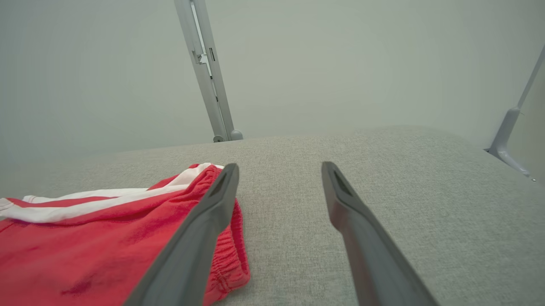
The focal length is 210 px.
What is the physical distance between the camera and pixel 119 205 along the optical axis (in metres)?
0.198

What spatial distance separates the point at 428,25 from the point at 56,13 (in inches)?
39.03

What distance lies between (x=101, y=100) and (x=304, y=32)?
25.61 inches

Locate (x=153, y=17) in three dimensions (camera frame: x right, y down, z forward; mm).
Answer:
(-308, -354, 530)

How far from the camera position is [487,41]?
1.809ft

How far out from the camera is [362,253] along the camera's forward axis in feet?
0.208

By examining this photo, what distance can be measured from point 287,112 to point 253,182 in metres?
0.452

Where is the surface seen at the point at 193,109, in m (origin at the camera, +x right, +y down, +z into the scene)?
(-0.252, -0.137, 0.662)

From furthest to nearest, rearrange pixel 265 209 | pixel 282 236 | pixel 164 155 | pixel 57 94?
pixel 57 94 → pixel 164 155 → pixel 265 209 → pixel 282 236

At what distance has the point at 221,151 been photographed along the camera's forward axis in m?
0.357

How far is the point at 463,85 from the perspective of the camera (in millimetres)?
615

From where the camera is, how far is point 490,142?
0.713m

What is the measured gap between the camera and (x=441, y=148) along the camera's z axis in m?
0.302

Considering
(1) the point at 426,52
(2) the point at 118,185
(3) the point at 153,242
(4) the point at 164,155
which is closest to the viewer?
(3) the point at 153,242

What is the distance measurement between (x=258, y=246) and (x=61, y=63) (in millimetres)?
808

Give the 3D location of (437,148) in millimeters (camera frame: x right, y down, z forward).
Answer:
(242, -7, 302)

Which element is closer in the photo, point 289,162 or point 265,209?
point 265,209

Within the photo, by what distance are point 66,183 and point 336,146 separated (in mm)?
425

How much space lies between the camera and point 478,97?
634 mm

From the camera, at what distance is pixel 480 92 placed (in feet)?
2.048

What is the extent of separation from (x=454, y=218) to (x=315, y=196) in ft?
0.432

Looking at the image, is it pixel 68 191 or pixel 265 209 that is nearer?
pixel 265 209
